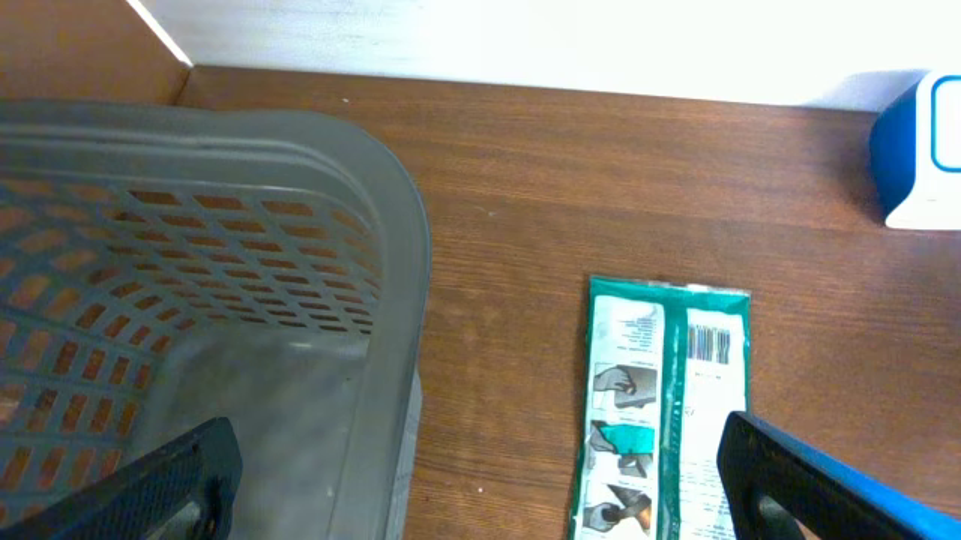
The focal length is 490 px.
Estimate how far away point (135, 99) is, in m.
0.54
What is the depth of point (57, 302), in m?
0.33
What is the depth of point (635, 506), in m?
0.38
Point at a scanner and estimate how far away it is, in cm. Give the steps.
Pixel: (918, 150)
Edges: (914, 86), (914, 228)
Size in pixels = 228 - 86 = 142 px
Real size ≈ 13.0 cm
Depth = focal length × real size / size in pixels = 490 × 13.0 / 142 = 44.9 cm
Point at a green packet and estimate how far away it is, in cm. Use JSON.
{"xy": [659, 405], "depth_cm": 40.2}
